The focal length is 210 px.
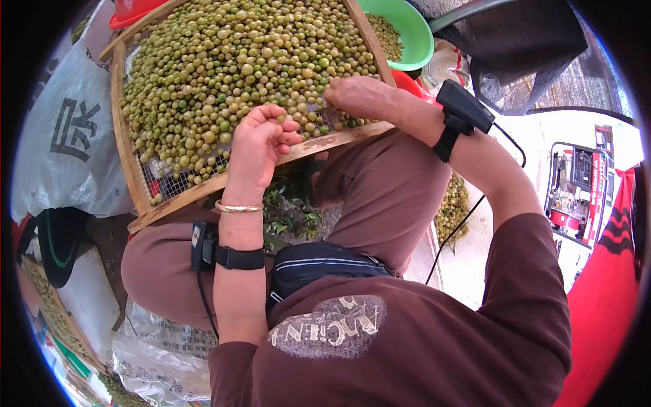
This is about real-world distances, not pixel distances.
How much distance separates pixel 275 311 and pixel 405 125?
0.324 metres

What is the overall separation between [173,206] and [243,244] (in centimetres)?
18.1

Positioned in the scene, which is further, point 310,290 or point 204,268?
point 310,290

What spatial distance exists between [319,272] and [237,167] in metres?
0.185

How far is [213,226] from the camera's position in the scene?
0.780ft

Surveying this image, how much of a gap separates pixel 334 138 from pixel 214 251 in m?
0.244

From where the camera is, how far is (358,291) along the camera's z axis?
249mm

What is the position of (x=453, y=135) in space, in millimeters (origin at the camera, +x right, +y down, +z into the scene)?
(143, -91, 201)

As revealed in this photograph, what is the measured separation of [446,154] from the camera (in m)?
0.222

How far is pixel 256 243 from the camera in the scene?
249mm

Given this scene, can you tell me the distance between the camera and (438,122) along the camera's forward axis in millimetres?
209

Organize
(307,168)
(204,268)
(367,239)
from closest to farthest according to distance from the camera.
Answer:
(204,268) < (367,239) < (307,168)

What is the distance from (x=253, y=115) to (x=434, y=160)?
0.828 ft

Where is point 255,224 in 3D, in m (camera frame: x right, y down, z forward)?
(-0.094, 0.014, 0.248)

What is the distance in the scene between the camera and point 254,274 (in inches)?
10.03

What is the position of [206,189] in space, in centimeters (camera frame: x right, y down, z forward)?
(-19.8, -3.8, 28.7)

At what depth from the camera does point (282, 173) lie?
23.33 inches

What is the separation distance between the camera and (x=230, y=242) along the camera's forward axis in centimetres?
22.5

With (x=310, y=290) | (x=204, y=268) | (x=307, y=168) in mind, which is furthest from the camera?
(x=307, y=168)

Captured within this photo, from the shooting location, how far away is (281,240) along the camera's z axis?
2.150 feet

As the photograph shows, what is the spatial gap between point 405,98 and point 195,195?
1.132 ft

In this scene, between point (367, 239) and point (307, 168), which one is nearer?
point (367, 239)

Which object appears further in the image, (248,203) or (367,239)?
(367,239)
